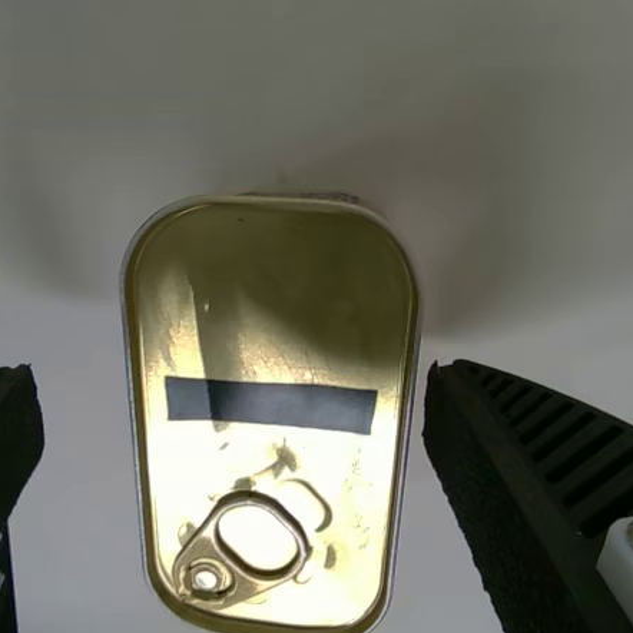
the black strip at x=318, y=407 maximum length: 42 mm.
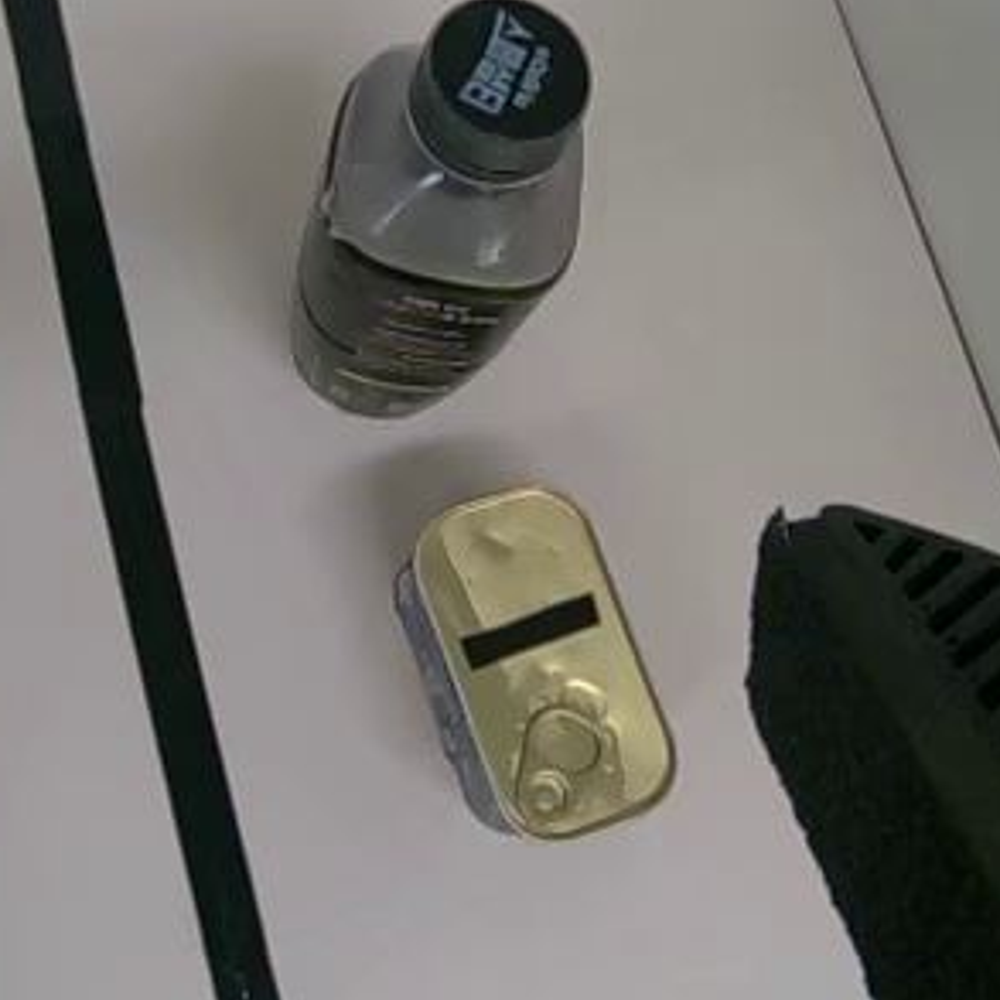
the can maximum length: 99 mm.
